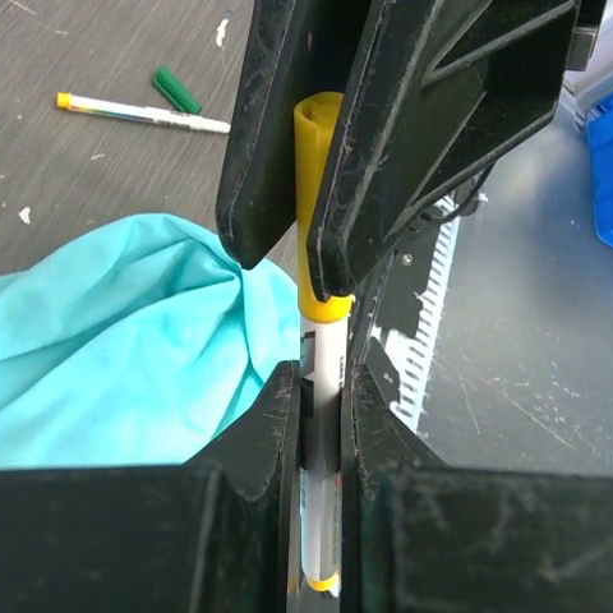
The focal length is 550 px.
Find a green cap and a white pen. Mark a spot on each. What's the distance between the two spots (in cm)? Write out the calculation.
Green cap: pixel (167, 83), depth ≈ 40.6 cm
White pen: pixel (74, 102), depth ≈ 36.2 cm
Offset in the image plane ≈ 5.8 cm
Depth offset = 40.6 − 36.2 = 4.4 cm
Straight-line distance = √(offset in the image plane² + depth offset²) = √(5.8² + 4.4²) = 7.3 cm
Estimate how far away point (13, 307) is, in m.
0.292
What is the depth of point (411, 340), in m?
0.473
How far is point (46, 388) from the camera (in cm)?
29.1
